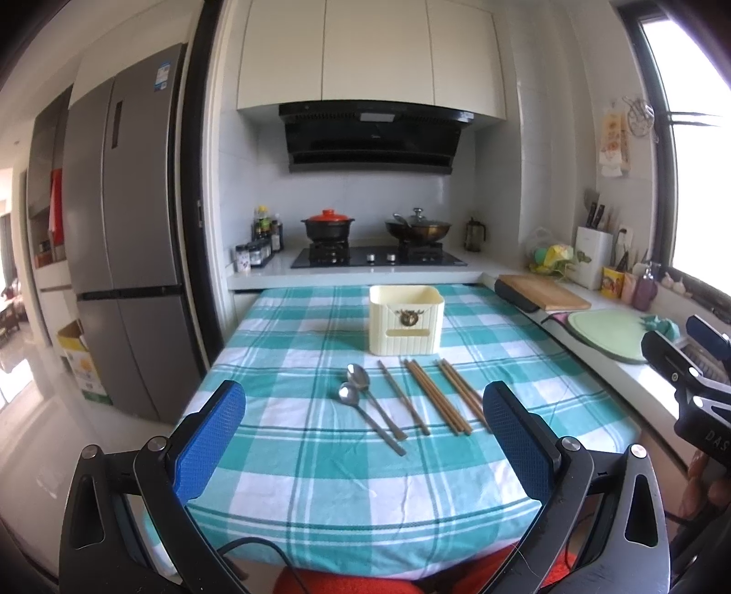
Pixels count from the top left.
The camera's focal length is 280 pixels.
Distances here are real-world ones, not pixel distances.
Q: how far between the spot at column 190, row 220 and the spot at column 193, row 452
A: 103.7 cm
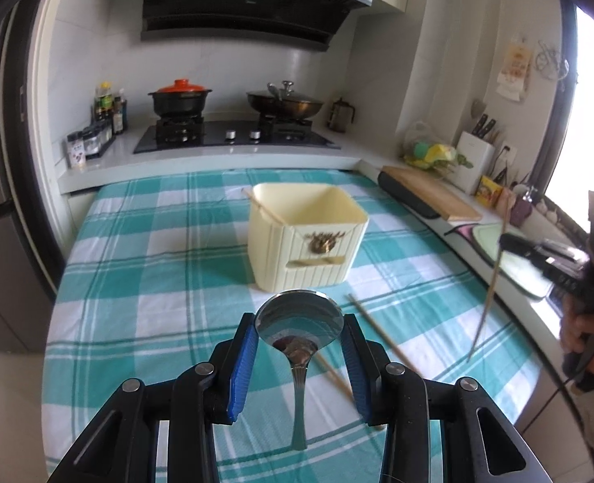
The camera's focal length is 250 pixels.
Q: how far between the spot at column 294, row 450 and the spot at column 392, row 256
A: 43.0 cm
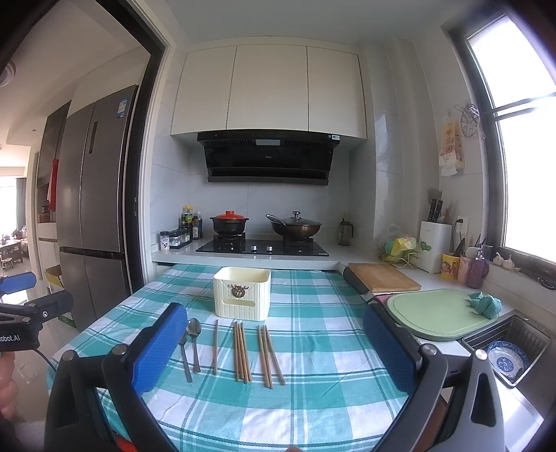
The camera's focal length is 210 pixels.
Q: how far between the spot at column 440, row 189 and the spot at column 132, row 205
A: 170.6 cm
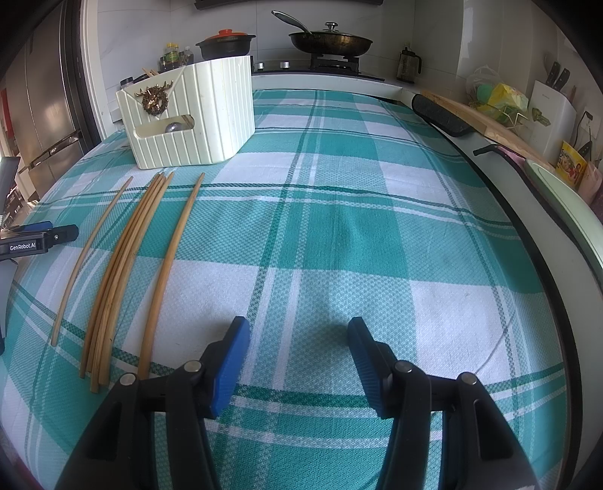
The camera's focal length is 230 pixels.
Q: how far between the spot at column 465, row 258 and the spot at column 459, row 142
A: 27.8 cm
